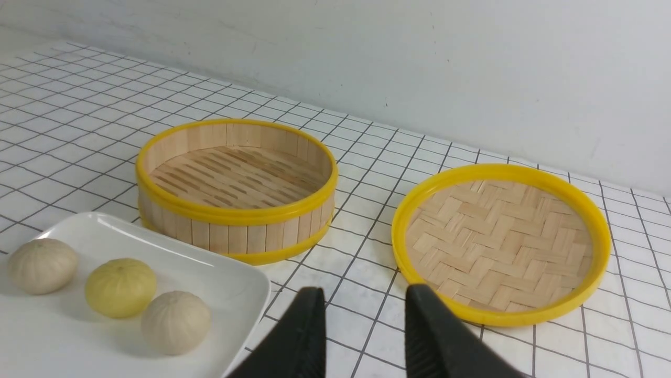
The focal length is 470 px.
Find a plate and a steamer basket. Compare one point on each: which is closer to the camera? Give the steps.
Plate: pixel (61, 342), depth ≈ 38.1 cm
Steamer basket: pixel (238, 175), depth ≈ 59.5 cm
Compare the depths: 38.1 < 59.5
Answer: plate
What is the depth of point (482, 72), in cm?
76.3
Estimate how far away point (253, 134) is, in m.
0.646
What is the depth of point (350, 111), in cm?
88.3
